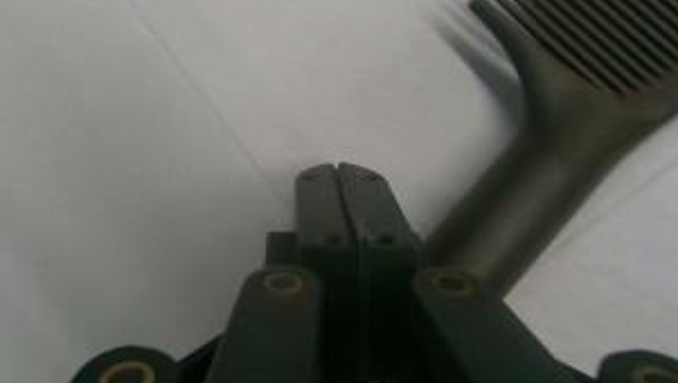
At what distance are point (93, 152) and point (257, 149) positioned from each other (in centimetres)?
4.0

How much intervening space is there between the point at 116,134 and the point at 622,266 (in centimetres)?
12.0

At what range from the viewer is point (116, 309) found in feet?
0.36

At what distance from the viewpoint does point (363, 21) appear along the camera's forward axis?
11.6 centimetres

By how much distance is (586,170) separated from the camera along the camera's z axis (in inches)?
4.05

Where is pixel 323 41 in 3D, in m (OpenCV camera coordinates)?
(-0.004, -0.036, 0.116)

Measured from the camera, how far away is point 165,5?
116 millimetres

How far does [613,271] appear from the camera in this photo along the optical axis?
11.4 centimetres

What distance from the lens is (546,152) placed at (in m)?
0.10

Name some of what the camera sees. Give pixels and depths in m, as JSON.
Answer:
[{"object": "comb", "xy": [593, 82], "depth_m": 0.107}]

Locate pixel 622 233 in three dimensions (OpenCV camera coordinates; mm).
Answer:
(62, 9, 114)

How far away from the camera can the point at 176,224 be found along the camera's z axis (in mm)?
113

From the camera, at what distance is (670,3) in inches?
4.38

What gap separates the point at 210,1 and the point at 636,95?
3.81 inches

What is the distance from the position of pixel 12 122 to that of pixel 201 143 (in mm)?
49
